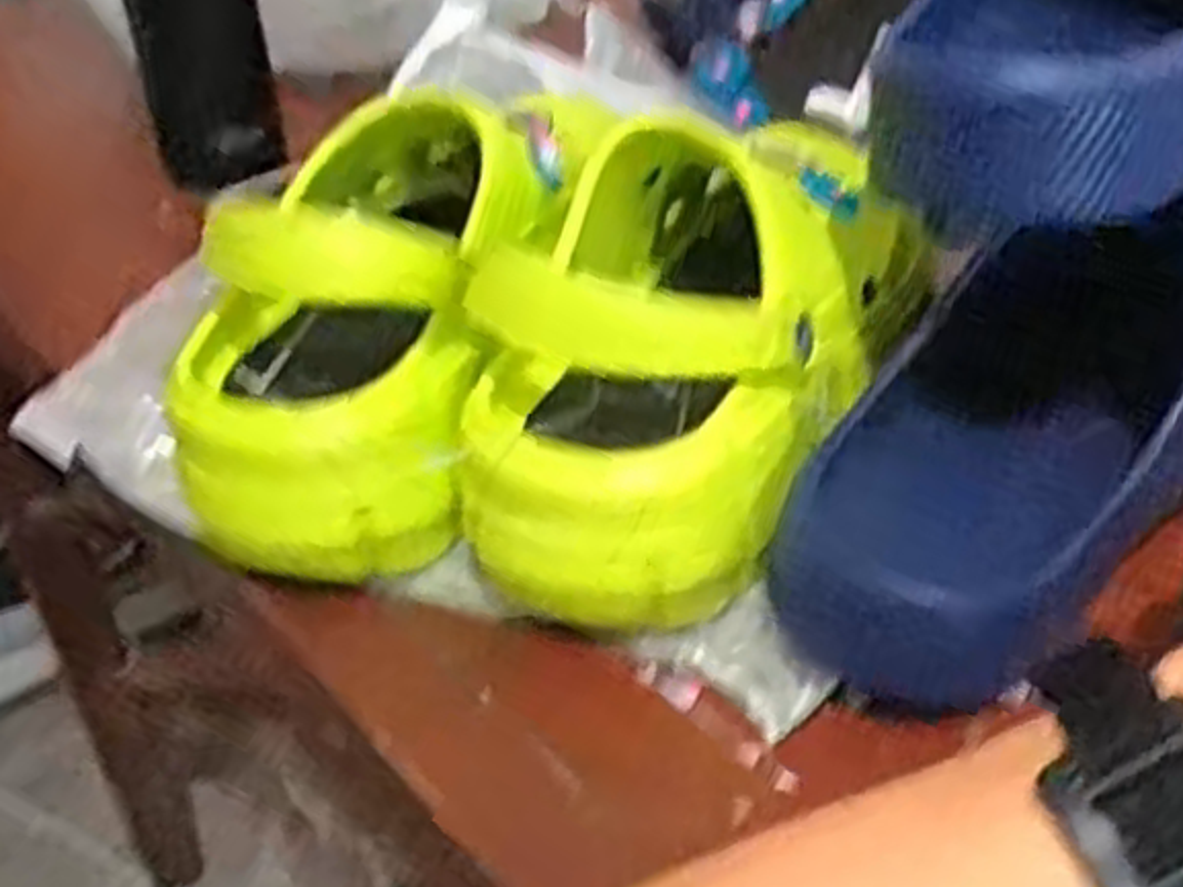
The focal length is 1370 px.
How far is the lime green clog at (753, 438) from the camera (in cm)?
46.8
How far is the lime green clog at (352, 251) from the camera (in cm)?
48.4
